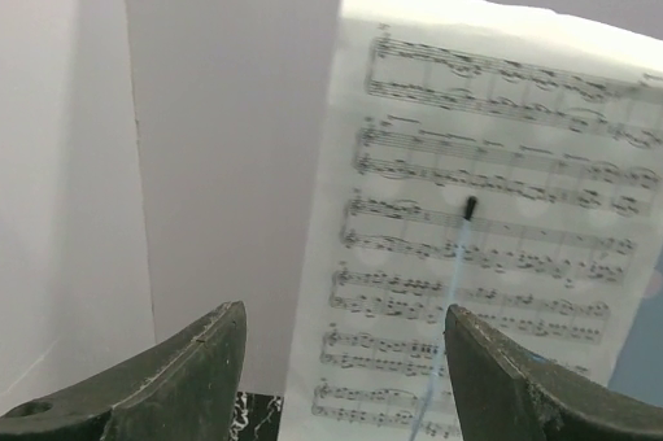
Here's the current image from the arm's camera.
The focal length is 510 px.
[request] Along the gripper's pointing direction, would the page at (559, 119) lie beyond a 8 centimeters advance?
A) No B) Yes
[reply] B) Yes
[request] Gripper needs to go left or right to reach the page?
A) left B) right
[reply] B) right
